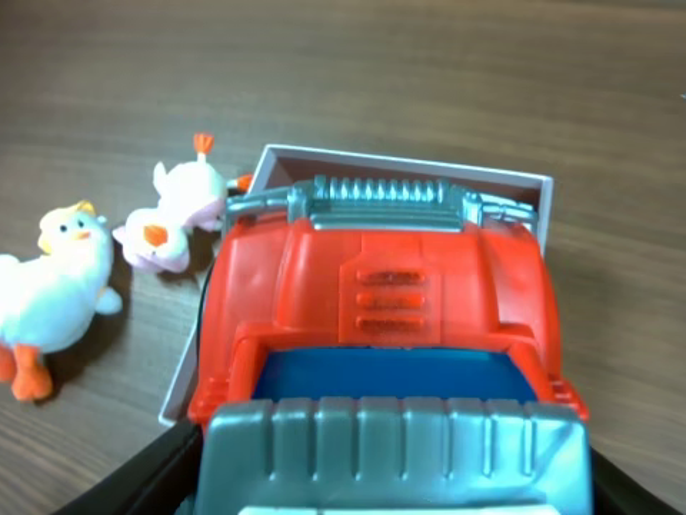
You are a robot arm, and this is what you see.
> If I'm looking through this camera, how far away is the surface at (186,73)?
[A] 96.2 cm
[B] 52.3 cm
B
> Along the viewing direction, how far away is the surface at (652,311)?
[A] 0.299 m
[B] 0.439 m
A
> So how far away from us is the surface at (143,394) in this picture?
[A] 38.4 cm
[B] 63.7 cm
A
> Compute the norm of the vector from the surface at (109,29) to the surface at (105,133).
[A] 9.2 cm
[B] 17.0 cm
B
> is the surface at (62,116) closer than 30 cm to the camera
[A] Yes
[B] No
B
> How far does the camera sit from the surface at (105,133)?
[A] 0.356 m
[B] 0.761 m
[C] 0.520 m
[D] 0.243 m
C
